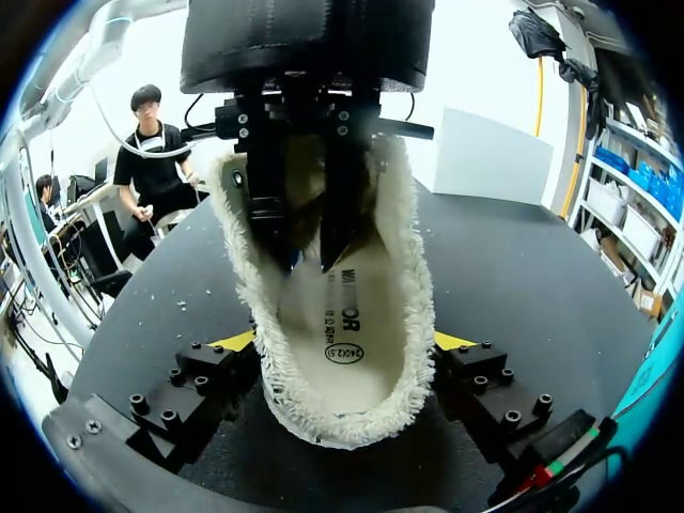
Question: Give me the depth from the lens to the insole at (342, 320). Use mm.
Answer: 115 mm or so.

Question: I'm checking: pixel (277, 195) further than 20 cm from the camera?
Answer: no

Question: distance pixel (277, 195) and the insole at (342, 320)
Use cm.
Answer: Estimated: 7.5 cm.

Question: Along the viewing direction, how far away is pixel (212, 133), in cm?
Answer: Roughly 8.6 cm.

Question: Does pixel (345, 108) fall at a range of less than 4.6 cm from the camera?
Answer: no

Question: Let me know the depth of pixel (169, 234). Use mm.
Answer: That's 227 mm.

